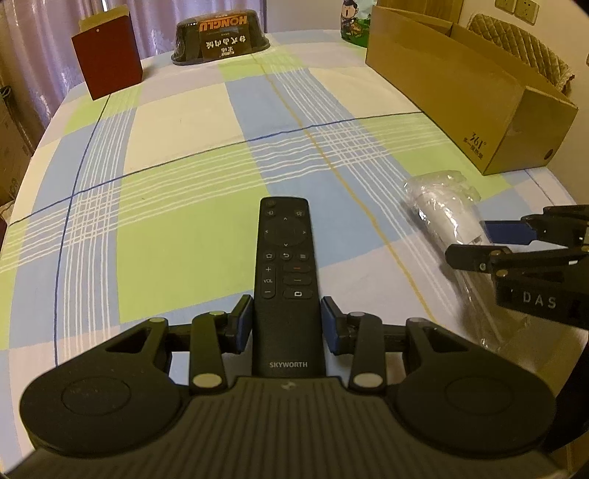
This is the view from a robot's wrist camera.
Work out how far the surface at column 266, row 226 is from the camera's viewpoint. Report lengths in millimeters. Just the number.

194

What is the distance between the camera and the counter at column 177, row 122? Report lengths in millimeters. Just the number.

317

Report the depth value at the surface at column 266, row 21. Report lengths in millimeters. Just the number.

1137

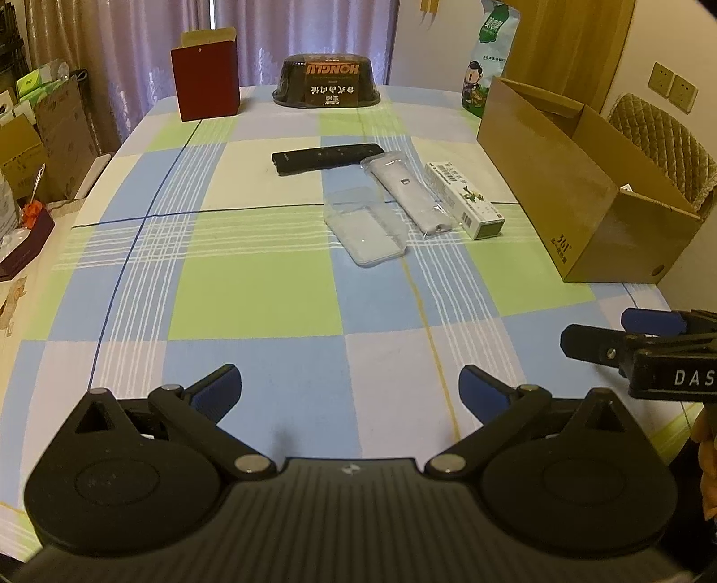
Work out how far the black food tray at column 326, row 85 is from the camera's viewpoint. Report lengths in millimeters. Just the number.

533

What is the distance between the camera and the green snack bag at column 488, row 58? Report lengths in millimeters. Just the number.

511

Report the depth value at the black remote at column 326, row 157. Report lengths in millimeters. Just the number.

415

